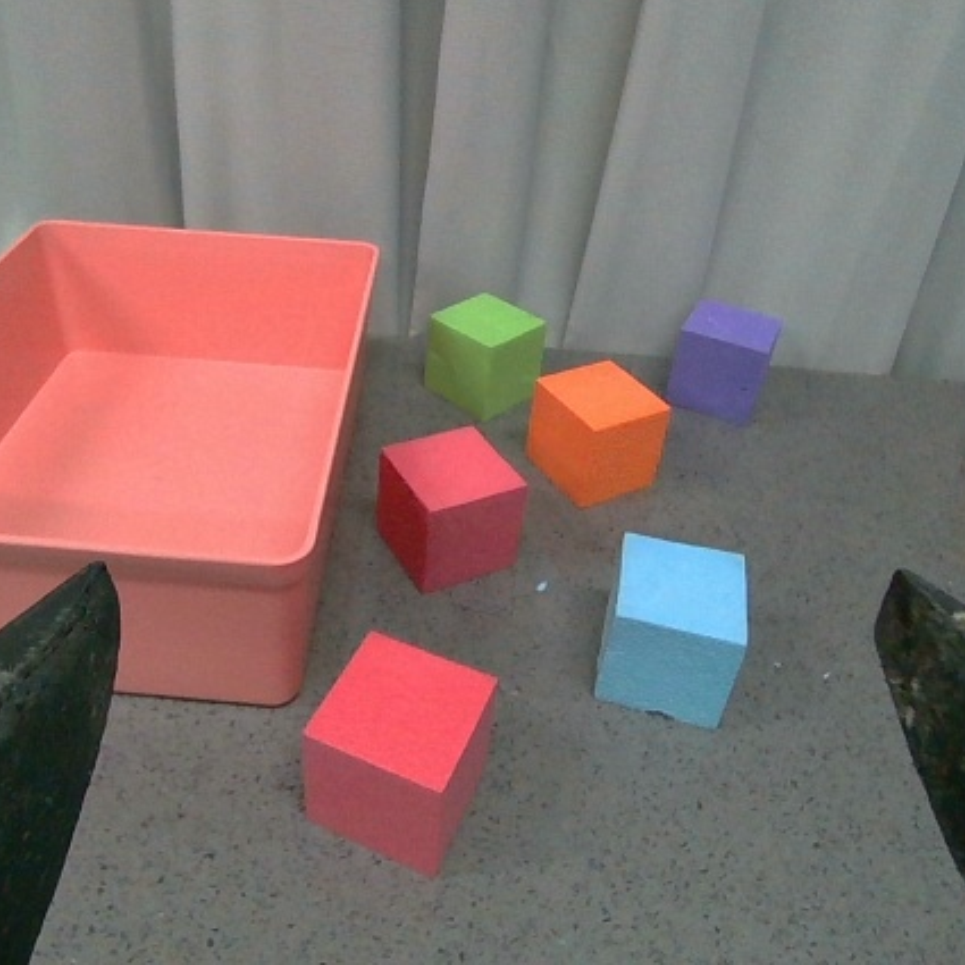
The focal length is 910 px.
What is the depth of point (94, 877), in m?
0.350
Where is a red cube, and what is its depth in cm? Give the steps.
Pixel: (396, 739)
Edges: (354, 840), (437, 656)
Size in the image = sqrt((437 - 354)**2 + (840 - 656)**2) = 202 px
Actual size ~ 8.0 cm
Distance = focal length * actual size / size in the image = 910 * 8.0 / 202 = 36.0 cm
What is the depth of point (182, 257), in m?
0.640
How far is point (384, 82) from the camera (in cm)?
63.6
